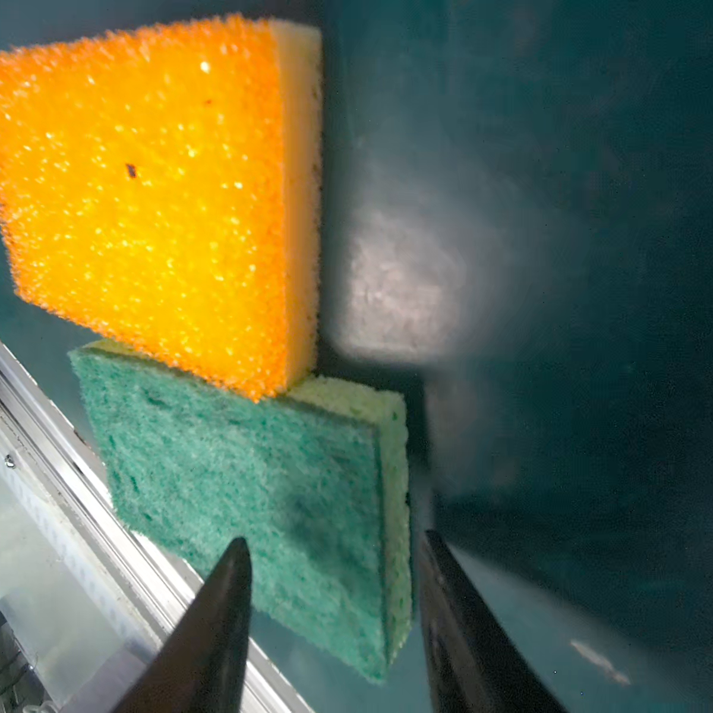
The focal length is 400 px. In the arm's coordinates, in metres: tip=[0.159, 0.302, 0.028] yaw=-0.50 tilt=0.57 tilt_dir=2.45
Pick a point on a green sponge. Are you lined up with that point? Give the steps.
Green sponge: pixel (247, 494)
Where the gripper would land: (326, 563)
Error right in the picture ≈ -0.023 m
Error up in the picture ≈ 0.009 m
Picture right, in the arm's axes = (cos(yaw), sin(yaw)) = (cos(-0.50), sin(-0.50)) = (0.878, -0.479)
Picture up, in the arm's axes = (-sin(yaw), cos(yaw)) = (0.479, 0.878)
Move = error right × picture right + error up × picture up = -0.023 × (0.878, -0.479) + 0.009 × (0.479, 0.878) = (-0.016, 0.019) m
Target = tip + move = (0.159, 0.302) + (-0.016, 0.019) = (0.143, 0.321) m
Distance to move = √((-0.016)² + 0.019²) = 0.025 m
Lined up (within 0.02 m)? 0.025 ≥ 0.02, so no
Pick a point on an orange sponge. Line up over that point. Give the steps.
Orange sponge: pixel (148, 198)
Where the gripper would land: (326, 563)
Error right in the picture ≈ -0.043 m
Error up in the picture ≈ 0.076 m
Picture right, in the arm's axes = (cos(yaw), sin(yaw)) = (cos(-0.50), sin(-0.50)) = (0.878, -0.479)
Picture up, in the arm's axes = (-sin(yaw), cos(yaw)) = (0.479, 0.878)
Move = error right × picture right + error up × picture up = -0.043 × (0.878, -0.479) + 0.076 × (0.479, 0.878) = (-0.001, 0.087) m
Target = tip + move = (0.159, 0.302) + (-0.001, 0.087) = (0.158, 0.389) m
Distance to move = √((-0.001)² + 0.087²) = 0.087 m
Already lined up (within 0.02 m)? 0.087 ≥ 0.02, so no
